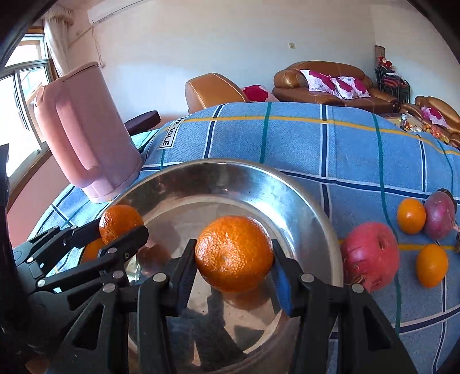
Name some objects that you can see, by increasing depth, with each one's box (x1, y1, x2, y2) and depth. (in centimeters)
1. metal basin: [111, 159, 343, 374], 10.2 cm
2. brown leather sofa: [185, 73, 250, 114], 100.0 cm
3. pink floral pillow: [242, 85, 279, 102], 155.6 cm
4. pink floral pillow: [331, 78, 358, 100], 160.4 cm
5. pink floral pillow: [300, 70, 342, 98], 160.9 cm
6. pink floral pillow: [338, 76, 371, 98], 169.9 cm
7. brown leather sofa: [273, 61, 399, 114], 182.1 cm

